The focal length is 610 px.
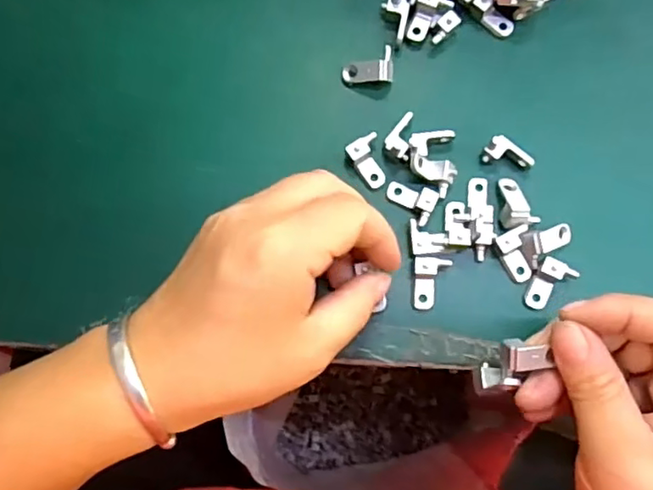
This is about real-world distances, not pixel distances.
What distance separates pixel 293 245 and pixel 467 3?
6.61 inches

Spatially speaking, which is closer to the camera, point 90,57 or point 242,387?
point 242,387

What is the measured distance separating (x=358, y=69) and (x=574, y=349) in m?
0.163

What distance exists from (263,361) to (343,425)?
58.8 cm

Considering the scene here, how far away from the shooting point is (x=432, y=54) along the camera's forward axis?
30.8 cm

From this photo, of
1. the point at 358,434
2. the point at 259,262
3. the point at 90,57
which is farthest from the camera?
the point at 358,434

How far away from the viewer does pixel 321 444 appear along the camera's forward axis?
0.778 metres

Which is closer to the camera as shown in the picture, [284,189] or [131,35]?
[284,189]

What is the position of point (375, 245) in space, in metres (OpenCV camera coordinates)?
(0.020, 0.000, 0.249)

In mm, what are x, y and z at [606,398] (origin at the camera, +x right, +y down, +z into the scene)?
(105, 58, 227)

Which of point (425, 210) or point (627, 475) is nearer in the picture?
point (627, 475)

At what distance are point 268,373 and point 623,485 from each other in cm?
13.3

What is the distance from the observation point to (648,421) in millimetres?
226

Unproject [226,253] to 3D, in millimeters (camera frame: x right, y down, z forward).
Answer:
(-36, 3, 218)

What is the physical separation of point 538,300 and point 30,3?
30.0 cm

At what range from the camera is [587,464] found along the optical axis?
226 millimetres

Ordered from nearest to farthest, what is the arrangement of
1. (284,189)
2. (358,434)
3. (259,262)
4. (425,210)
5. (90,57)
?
(259,262)
(284,189)
(425,210)
(90,57)
(358,434)

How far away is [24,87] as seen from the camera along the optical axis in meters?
0.312

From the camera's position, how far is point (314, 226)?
8.62 inches

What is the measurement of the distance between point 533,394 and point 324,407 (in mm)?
569

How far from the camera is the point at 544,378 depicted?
9.77 inches

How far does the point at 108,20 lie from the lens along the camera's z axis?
12.70 inches

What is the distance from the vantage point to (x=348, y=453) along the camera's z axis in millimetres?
771
